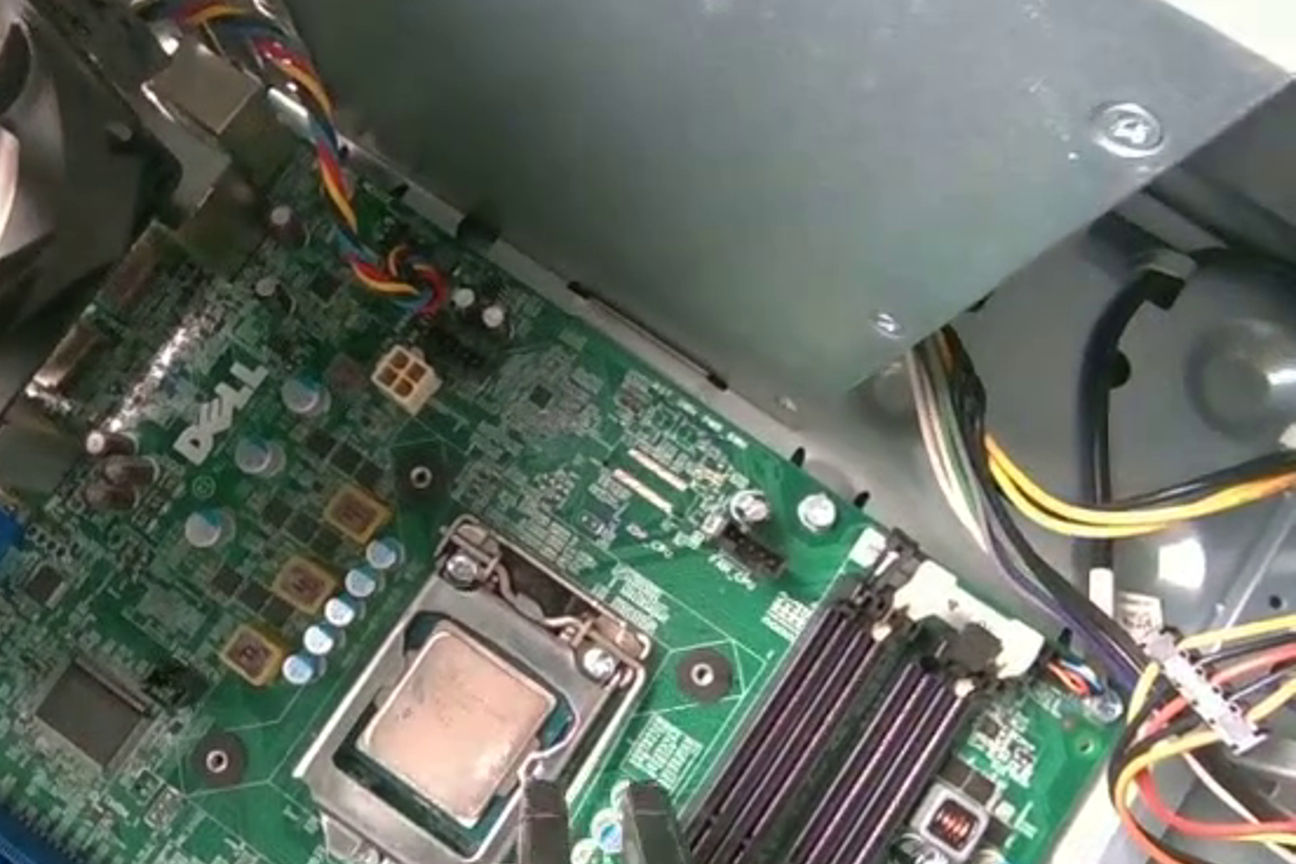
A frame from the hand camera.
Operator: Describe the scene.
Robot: The inside of a desktop computer is shown, with a green Dell motherboard, an exposed processor and memory slots. A large grey metal box sits at the top, and bundles of coloured wires run along the right side and the upper left. Two dark gripper fingertips reach in from the bottom edge.
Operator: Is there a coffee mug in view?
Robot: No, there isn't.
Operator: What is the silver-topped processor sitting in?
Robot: It is sitting in a metal-framed socket on the green circuit board.
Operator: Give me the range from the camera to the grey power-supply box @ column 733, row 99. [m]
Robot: Maybe 0.114 m.
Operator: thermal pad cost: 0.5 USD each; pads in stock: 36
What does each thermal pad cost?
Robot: Each thermal pad costs 0.5 USD.
